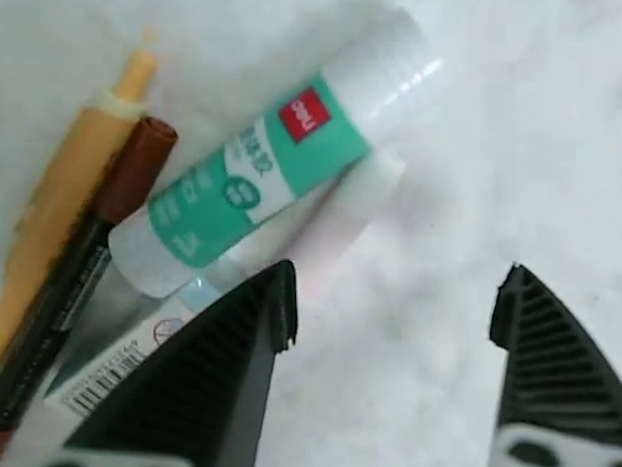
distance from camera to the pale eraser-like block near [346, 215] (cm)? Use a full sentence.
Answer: The pale eraser-like block near [346, 215] has a depth from the camera of 15.7 centimeters.
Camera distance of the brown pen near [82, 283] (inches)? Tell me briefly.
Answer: The brown pen near [82, 283] sits 6.5 inches from the camera.
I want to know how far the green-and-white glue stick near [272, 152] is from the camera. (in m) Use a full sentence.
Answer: Along the camera's viewing axis, the green-and-white glue stick near [272, 152] is 0.143 meters out.
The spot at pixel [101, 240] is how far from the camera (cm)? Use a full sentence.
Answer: The spot at pixel [101, 240] lies at roughly 16.1 centimeters from the camera.
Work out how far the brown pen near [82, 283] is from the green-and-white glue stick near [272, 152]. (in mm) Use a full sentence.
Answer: The distance from the brown pen near [82, 283] to the green-and-white glue stick near [272, 152] is 68 millimeters.
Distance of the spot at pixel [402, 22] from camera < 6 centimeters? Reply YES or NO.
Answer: NO
